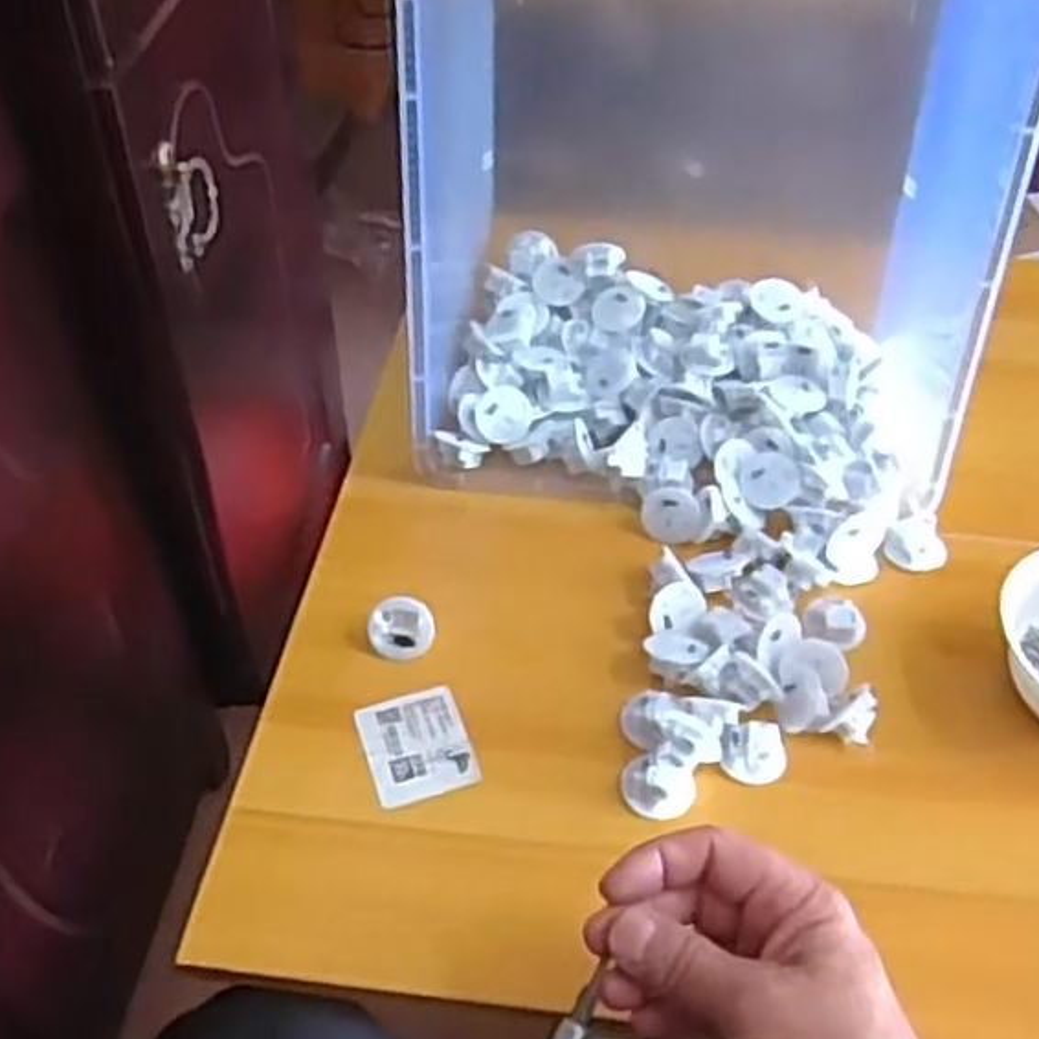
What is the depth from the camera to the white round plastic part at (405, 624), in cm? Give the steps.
Edges: (366, 628), (436, 628)
Real size across the view ≈ 3.6 cm
Size in the image = 436 - 366 = 70 px
Focal length ≈ 1200 px
Distance from the camera = focal length × real size / size in the image = 1200 × 3.6 / 70 = 61.7 cm
